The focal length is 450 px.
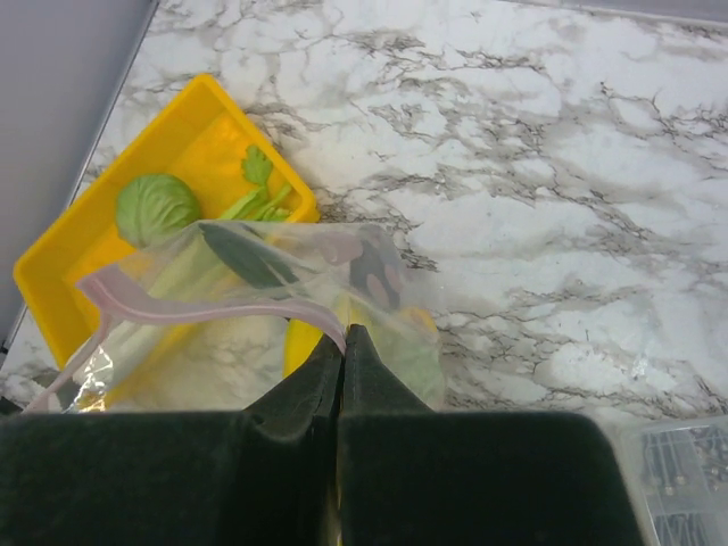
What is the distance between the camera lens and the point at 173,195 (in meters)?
0.520

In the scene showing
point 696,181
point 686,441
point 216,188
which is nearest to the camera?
point 686,441

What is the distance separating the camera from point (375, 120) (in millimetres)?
540

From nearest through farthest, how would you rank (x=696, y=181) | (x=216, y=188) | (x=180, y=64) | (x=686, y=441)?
(x=686, y=441)
(x=696, y=181)
(x=216, y=188)
(x=180, y=64)

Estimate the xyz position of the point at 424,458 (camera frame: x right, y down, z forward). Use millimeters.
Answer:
(4, 13, 32)

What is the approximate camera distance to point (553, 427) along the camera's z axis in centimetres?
3.3

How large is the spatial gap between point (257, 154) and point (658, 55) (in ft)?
1.519

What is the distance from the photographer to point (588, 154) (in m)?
0.463

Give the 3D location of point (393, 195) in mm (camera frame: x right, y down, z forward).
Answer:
(30, -93, 517)

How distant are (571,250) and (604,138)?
0.125m

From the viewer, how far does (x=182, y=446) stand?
3.2cm

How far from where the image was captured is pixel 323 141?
555mm

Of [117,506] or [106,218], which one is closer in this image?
[117,506]

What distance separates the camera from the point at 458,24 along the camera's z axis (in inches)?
20.90

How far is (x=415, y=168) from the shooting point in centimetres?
51.5

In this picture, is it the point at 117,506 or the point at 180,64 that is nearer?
the point at 117,506

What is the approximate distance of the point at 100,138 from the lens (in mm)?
668

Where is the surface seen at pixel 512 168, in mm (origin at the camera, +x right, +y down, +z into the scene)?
(158, -115, 483)

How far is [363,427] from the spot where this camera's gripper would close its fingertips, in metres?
0.116

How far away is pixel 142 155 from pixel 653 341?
62.2 centimetres

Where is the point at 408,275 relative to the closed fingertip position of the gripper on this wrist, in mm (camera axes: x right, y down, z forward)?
(52, -19, 346)

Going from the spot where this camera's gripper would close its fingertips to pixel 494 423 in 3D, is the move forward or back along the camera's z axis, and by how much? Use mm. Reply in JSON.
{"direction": "back", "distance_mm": 116}

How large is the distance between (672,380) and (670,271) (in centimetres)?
10.3

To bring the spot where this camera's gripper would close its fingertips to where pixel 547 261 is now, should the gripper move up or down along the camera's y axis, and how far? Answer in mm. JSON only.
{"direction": "up", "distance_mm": 34}

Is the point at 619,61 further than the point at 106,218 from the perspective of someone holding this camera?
No

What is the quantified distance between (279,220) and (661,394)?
1.392 feet

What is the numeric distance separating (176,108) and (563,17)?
47.0 cm
